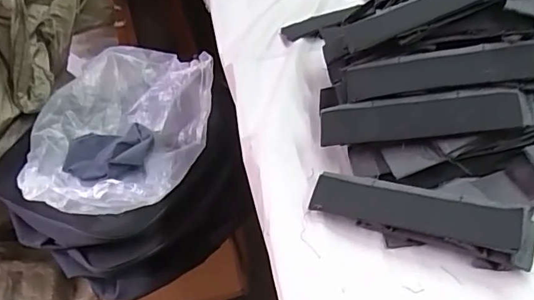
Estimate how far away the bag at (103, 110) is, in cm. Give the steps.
Edge pixels: (31, 129), (207, 129)
Real size ≈ 34.5 cm
Size in pixels = 207 - 31 = 176 px
Focal length ≈ 480 px
Depth = focal length * real size / size in pixels = 480 * 34.5 / 176 = 94.1 cm
